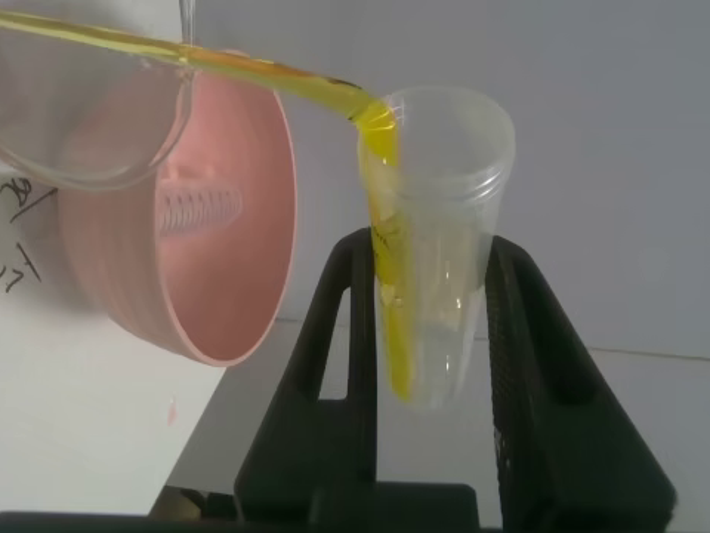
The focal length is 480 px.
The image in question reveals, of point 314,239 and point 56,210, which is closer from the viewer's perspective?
point 56,210

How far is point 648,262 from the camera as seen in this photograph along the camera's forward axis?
342 mm

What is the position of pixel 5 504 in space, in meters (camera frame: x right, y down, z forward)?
(-0.144, 0.098, 0.206)

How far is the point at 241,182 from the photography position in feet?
0.95

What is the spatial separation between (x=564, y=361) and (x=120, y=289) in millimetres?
163

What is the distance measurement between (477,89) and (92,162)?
215 millimetres

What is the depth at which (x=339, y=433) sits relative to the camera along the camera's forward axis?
76mm

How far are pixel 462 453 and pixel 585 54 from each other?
43.4 cm

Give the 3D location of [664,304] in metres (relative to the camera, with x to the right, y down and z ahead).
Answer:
(0.246, 0.030, 0.362)

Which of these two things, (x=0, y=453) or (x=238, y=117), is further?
(x=238, y=117)

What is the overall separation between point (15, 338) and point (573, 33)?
31.3cm

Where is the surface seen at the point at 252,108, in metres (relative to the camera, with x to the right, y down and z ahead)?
(-0.055, -0.085, 0.264)

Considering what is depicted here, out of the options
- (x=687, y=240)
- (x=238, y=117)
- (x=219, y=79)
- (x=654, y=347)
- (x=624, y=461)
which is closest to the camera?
(x=624, y=461)

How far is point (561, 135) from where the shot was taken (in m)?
0.30

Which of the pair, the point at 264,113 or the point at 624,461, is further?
the point at 264,113

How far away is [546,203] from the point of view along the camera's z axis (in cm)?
32.9

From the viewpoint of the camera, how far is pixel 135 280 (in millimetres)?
180

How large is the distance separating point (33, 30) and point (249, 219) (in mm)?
135

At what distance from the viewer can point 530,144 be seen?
1.003 feet

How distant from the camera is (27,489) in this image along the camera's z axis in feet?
0.71

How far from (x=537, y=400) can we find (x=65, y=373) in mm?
229

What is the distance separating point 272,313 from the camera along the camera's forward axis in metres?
0.28

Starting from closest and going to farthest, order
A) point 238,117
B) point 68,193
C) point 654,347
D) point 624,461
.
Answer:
point 624,461 < point 68,193 < point 238,117 < point 654,347
